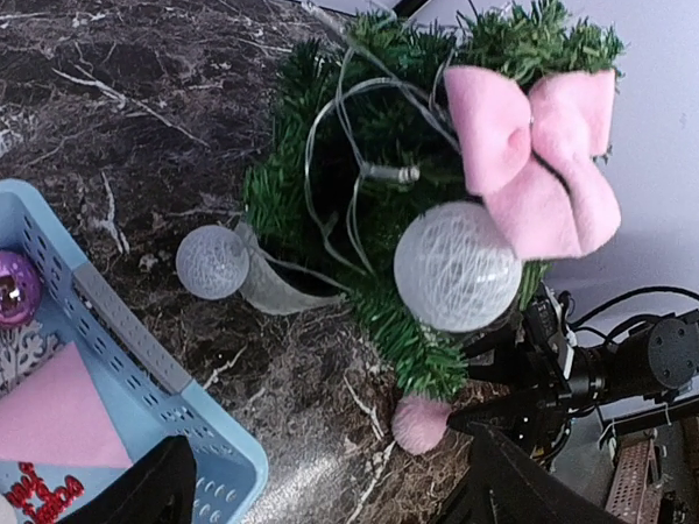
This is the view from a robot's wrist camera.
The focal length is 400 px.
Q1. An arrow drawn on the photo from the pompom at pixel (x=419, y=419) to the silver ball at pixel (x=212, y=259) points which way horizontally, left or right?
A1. left

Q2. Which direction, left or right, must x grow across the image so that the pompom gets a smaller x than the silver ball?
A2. left

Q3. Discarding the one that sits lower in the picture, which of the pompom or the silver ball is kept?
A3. the silver ball

